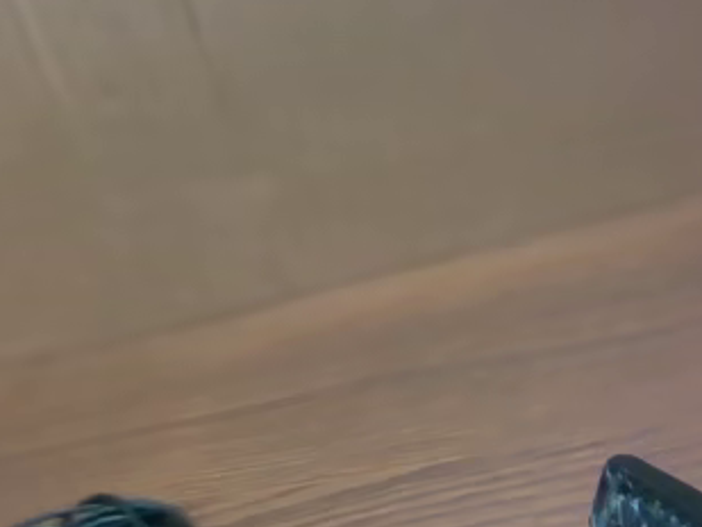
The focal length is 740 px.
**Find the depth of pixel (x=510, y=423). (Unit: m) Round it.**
0.44 m.

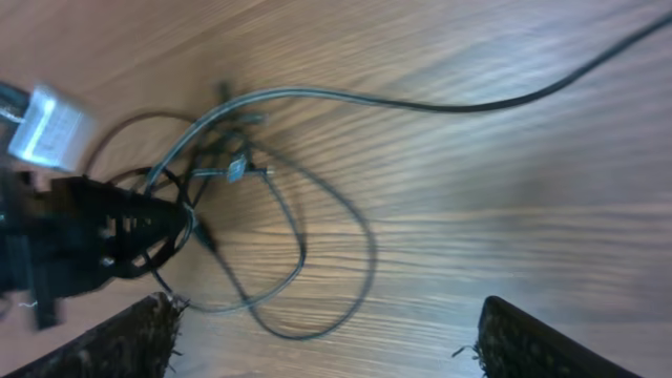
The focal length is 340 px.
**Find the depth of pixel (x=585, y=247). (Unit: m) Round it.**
0.23 m.

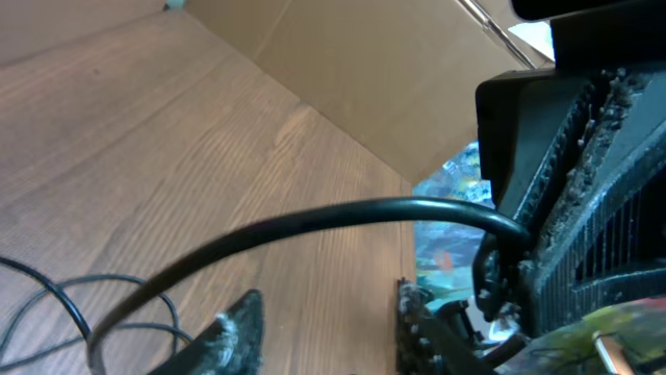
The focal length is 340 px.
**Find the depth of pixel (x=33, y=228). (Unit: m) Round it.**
0.38 m.

